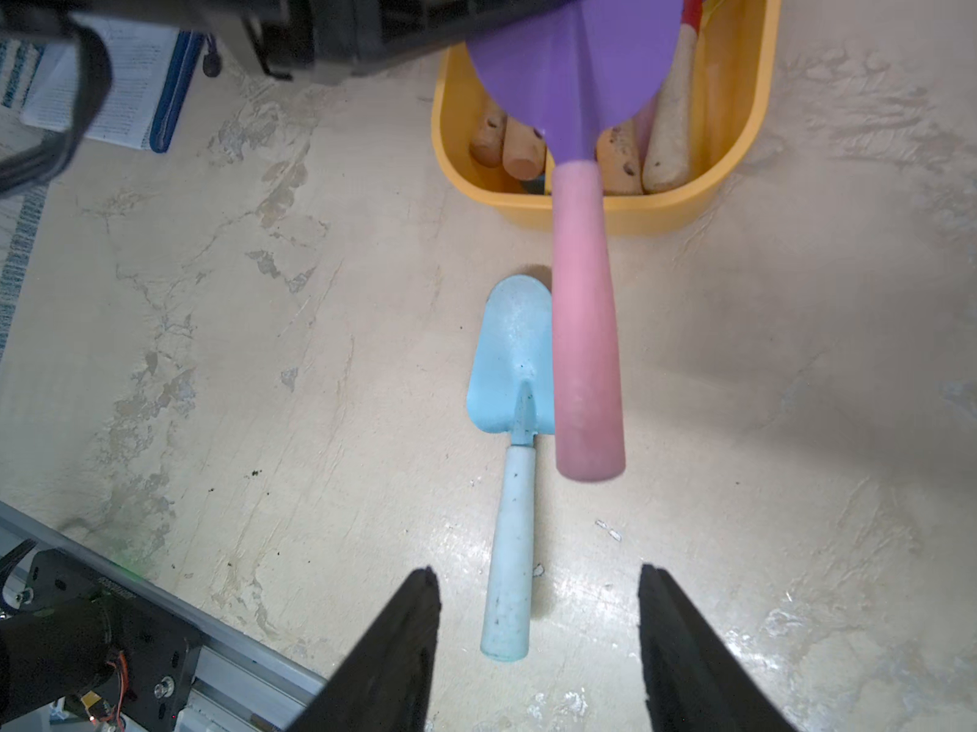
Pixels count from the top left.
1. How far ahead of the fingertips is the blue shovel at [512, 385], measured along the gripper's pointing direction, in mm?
165 millimeters
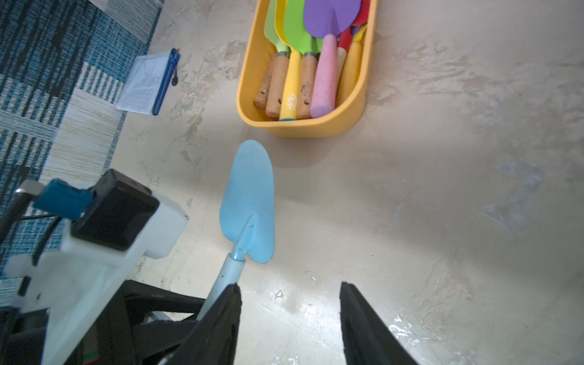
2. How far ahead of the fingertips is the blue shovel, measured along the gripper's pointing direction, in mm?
100 millimeters
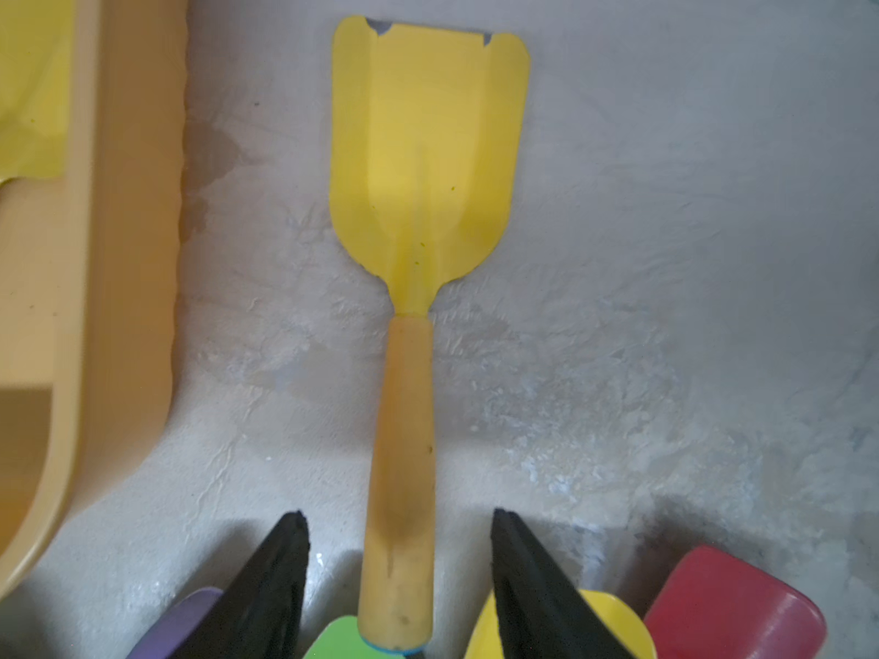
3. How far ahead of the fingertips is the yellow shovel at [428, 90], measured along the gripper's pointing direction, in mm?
106 millimeters
